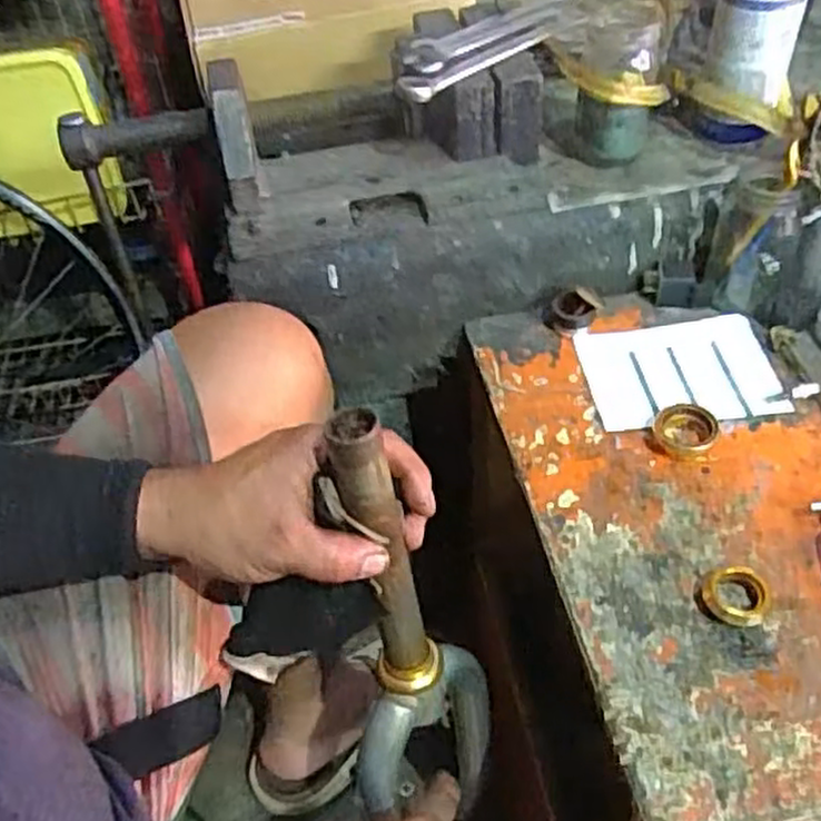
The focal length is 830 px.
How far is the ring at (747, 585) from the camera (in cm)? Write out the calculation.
Endpoints: (697, 597), (768, 597)
Actual size ~ 4.4 cm
Size in the image = 768 - 697 = 71 px
Depth = focal length * actual size / size in the image = 830 * 4.4 / 71 = 51.4 cm
